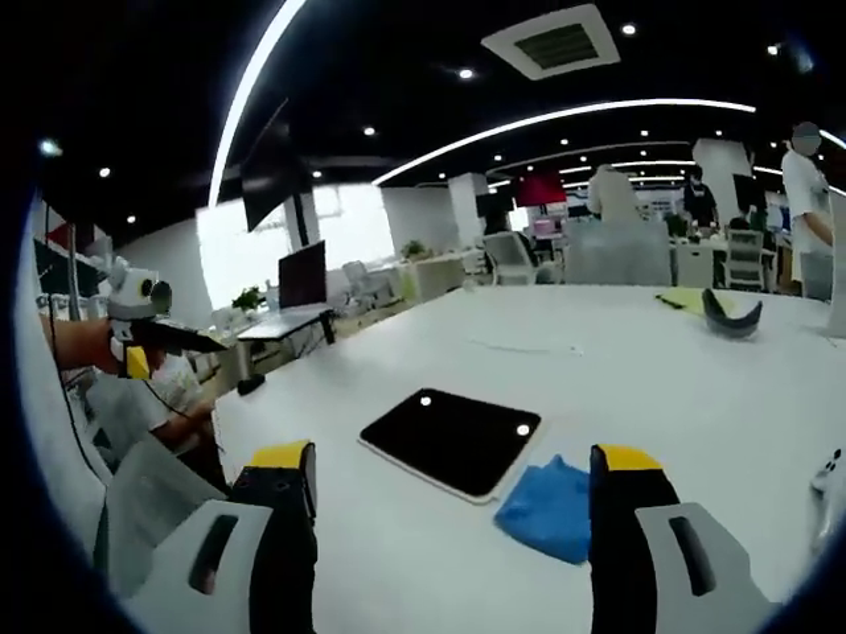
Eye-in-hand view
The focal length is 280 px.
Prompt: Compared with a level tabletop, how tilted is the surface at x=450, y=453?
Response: 1°

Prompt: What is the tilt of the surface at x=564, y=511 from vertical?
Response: 82°

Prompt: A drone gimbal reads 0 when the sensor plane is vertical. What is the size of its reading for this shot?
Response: 15°

